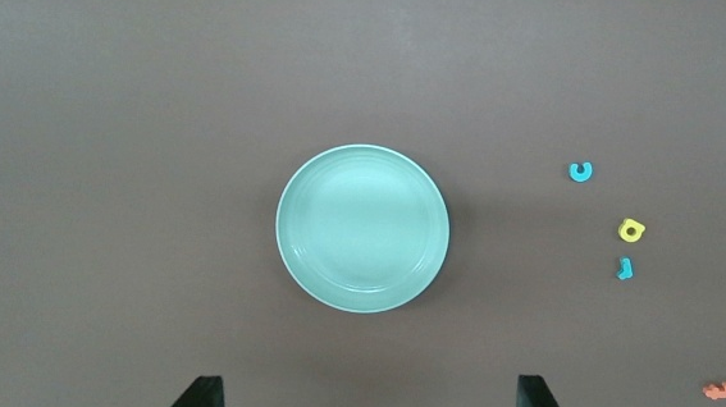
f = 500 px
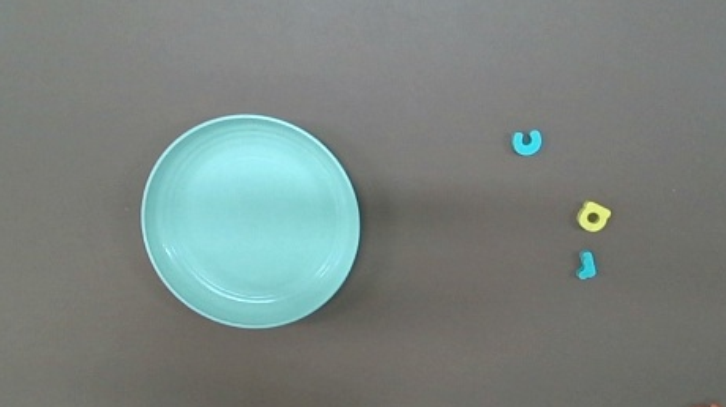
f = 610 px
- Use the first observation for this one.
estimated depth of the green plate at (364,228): 0.585 m
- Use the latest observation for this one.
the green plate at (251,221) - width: 0.198 m
